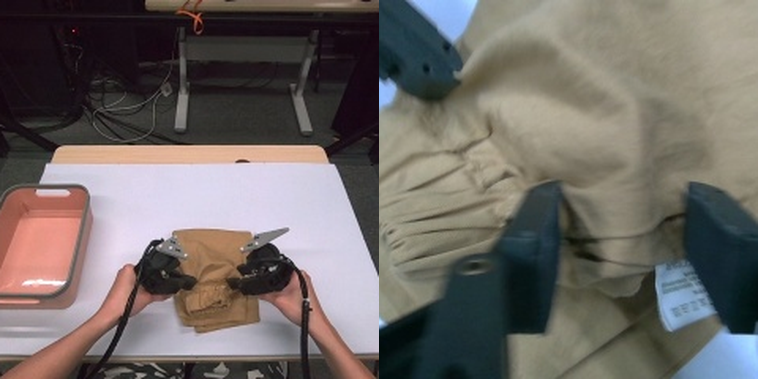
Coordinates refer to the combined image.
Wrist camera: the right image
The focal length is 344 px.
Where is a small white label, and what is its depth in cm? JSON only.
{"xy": [682, 296], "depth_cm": 10.9}
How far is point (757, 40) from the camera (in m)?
0.164
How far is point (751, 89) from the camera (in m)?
0.153
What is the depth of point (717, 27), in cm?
16.9
